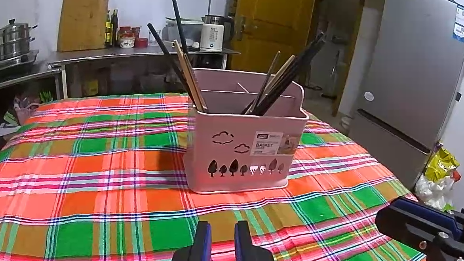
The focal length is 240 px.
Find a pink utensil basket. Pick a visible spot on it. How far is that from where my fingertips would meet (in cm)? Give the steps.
Where the fingertips would meet: at (224, 228), depth ≈ 13.1 cm
Pink utensil basket: at (233, 151), depth ≈ 29.6 cm
Forward = object depth - fingertip depth = 29.6 - 13.1 = 16.5 cm
Right of the fingertips ≈ 1.0 cm
Down from the fingertips ≈ -5.1 cm
Straight-line distance = sqrt(forward^2 + right^2 + down^2) = sqrt(16.5^2 + 1.0^2 + (-5.1)^2) = 17.3 cm
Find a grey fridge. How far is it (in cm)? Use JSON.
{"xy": [409, 92], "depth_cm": 91.2}
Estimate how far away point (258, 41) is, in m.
1.670
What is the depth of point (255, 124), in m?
0.279
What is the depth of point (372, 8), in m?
2.110
